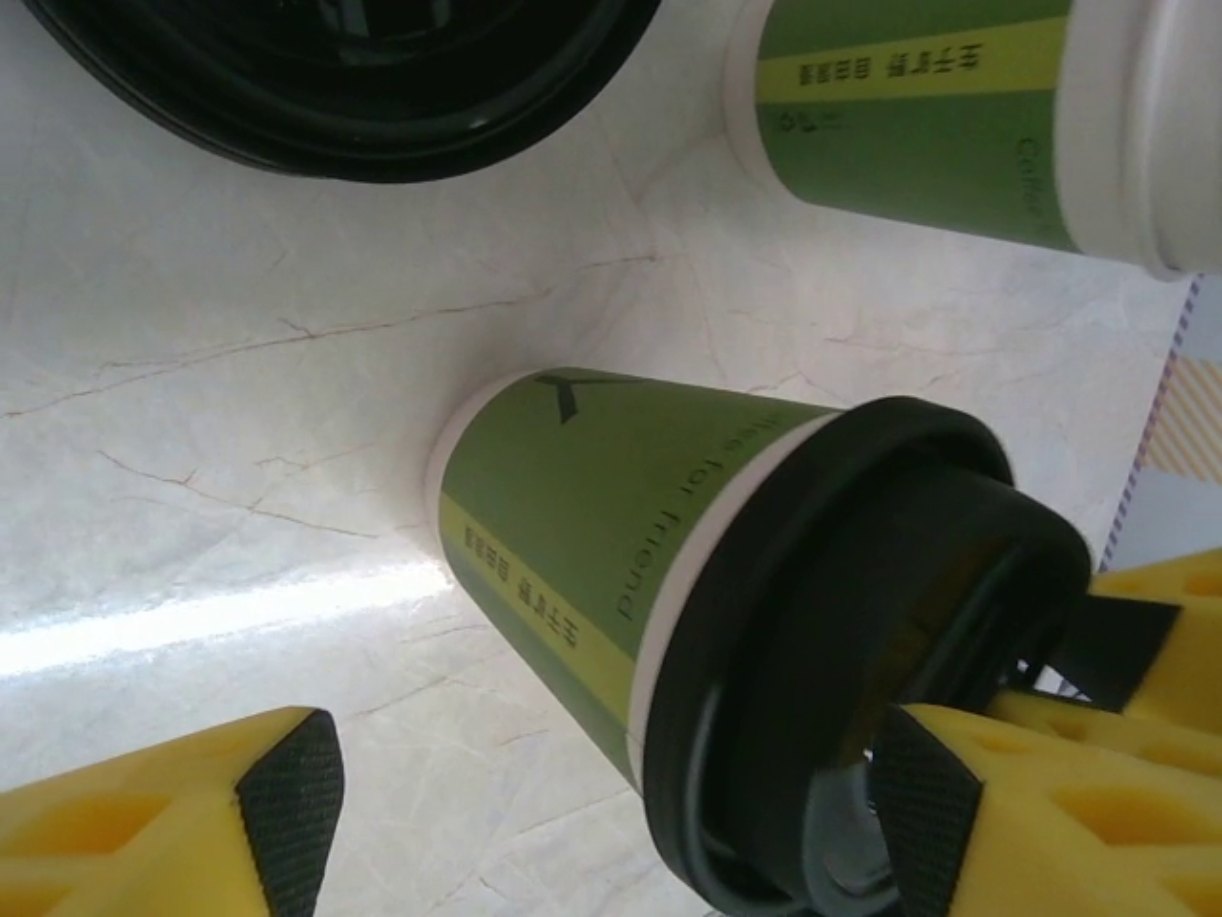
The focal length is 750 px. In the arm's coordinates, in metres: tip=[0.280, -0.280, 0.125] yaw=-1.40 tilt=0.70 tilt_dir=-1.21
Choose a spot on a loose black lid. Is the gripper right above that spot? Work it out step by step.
Loose black lid: pixel (344, 77)
Going straight down, the gripper lands at: (307, 503)
Gap right in the image: about -0.001 m
Gap up in the image: about 0.080 m
Image right, in the arm's axes = (cos(yaw), sin(yaw)) = (cos(-1.40), sin(-1.40)) = (0.170, -0.985)
Image up, in the arm's axes = (-sin(yaw), cos(yaw)) = (0.985, 0.170)
Move = gap right * image right + gap up * image up = -0.001 * (0.170, -0.985) + 0.080 * (0.985, 0.170) = (0.079, 0.015) m
Goal = tip + move = (0.280, -0.280) + (0.079, 0.015) = (0.359, -0.265) m
Length of the move = sqrt(0.079^2 + 0.015^2) = 0.080 m
Lined up (within 0.02 m)? 0.080 >= 0.02, so no
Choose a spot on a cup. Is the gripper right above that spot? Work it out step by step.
Cup: pixel (573, 516)
Going straight down, the gripper lands at: (307, 503)
Gap right in the image: about 0.023 m
Gap up in the image: about 0.012 m
Image right, in the arm's axes = (cos(yaw), sin(yaw)) = (cos(-1.40), sin(-1.40)) = (0.170, -0.985)
Image up, in the arm's axes = (-sin(yaw), cos(yaw)) = (0.985, 0.170)
Move = gap right * image right + gap up * image up = 0.023 * (0.170, -0.985) + 0.012 * (0.985, 0.170) = (0.016, -0.021) m
Goal = tip + move = (0.280, -0.280) + (0.016, -0.021) = (0.296, -0.301) m
Length of the move = sqrt(0.016^2 + (-0.021)^2) = 0.026 m
Lined up (within 0.02 m)? 0.026 >= 0.02, so no
